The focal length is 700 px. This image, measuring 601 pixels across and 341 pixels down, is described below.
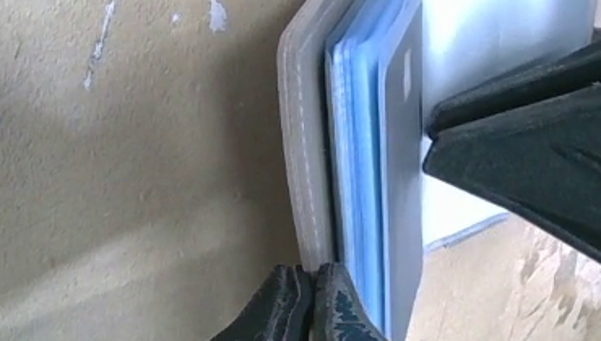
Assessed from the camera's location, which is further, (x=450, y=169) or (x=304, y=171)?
(x=450, y=169)

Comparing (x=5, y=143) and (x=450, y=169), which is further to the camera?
(x=450, y=169)

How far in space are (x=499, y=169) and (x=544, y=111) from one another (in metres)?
0.02

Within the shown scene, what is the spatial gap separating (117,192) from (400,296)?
70mm

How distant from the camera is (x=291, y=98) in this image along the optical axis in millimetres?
134

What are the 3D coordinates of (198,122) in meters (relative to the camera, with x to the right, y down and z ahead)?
(-0.023, -0.011, 0.163)

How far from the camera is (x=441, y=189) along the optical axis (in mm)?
216

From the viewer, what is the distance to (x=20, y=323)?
14.7cm

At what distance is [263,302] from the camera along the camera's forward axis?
0.12 m

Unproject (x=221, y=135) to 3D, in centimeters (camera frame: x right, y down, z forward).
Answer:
(-1.8, -0.8, 16.9)

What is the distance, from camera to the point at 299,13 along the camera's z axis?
15.8 centimetres

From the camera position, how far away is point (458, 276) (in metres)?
0.27

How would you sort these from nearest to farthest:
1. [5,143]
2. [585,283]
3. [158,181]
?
[5,143], [158,181], [585,283]

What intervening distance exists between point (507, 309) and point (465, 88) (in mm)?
151

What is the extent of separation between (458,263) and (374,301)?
12.6 cm

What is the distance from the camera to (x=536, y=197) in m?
0.19

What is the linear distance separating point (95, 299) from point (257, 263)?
1.86 inches

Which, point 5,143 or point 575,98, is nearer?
point 5,143

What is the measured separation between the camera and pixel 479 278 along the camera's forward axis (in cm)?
28.5

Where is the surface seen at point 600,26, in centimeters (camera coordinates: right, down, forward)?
(13.2, -6.3, 29.6)

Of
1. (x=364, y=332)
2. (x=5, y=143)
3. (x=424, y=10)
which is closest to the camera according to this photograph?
(x=364, y=332)

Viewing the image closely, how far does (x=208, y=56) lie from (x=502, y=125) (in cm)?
7.7

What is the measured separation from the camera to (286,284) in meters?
0.13
